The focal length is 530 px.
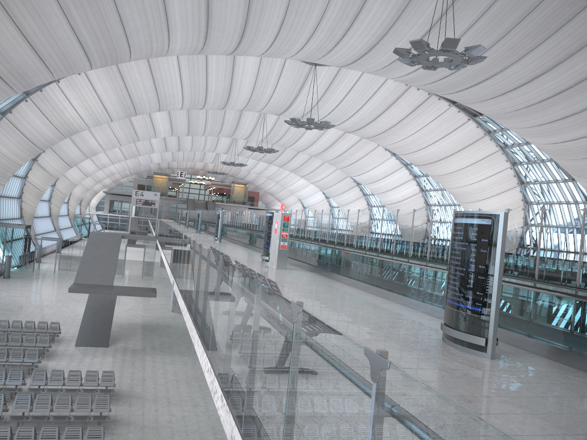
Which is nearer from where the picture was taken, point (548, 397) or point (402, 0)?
point (548, 397)

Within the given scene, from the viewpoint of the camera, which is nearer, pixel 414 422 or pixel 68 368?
pixel 414 422

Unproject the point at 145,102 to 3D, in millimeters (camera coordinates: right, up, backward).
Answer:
(-12314, 9804, -44419)

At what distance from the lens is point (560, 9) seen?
2692 cm

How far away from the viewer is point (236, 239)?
32.3 m

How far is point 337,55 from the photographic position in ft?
106

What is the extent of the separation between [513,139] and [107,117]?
34734 mm

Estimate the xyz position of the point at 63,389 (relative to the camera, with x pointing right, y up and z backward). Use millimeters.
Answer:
(-7535, -5545, -17447)

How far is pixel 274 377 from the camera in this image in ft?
9.63

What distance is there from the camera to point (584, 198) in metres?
44.9

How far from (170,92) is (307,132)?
2382 centimetres

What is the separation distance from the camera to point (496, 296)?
6764 millimetres

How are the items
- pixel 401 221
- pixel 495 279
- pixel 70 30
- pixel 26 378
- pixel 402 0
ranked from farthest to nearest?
1. pixel 402 0
2. pixel 70 30
3. pixel 26 378
4. pixel 401 221
5. pixel 495 279

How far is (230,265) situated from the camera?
4716 millimetres

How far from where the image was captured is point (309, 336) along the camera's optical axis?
243cm

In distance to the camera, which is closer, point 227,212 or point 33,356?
point 33,356

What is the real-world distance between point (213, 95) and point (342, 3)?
68.4 ft

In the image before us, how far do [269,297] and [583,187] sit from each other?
4485 cm

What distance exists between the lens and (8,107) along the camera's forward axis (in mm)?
38098

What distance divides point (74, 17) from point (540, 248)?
73.7 ft

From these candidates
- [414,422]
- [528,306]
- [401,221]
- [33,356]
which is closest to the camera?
[414,422]

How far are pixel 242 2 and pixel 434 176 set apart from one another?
34987mm

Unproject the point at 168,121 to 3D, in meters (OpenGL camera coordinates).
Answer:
(-14.30, 11.28, -60.77)
